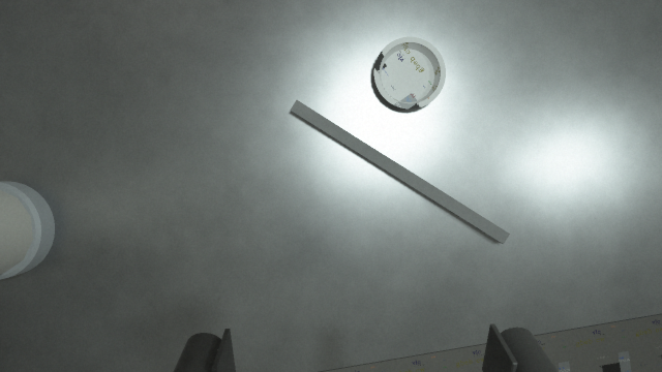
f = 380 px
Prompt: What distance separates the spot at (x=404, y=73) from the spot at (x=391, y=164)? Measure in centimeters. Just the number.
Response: 9

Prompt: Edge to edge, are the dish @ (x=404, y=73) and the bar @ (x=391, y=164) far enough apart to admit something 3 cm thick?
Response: yes

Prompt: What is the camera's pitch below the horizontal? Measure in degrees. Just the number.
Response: 89

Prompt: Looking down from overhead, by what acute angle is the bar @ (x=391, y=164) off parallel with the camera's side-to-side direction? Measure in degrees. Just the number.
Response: 32

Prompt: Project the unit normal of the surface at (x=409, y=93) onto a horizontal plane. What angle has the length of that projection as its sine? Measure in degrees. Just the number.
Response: 0

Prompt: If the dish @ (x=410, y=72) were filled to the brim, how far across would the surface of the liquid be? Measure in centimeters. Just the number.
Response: 6

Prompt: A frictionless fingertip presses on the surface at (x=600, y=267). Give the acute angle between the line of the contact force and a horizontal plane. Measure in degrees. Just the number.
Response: 90

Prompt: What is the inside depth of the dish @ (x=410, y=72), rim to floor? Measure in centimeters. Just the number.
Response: 1

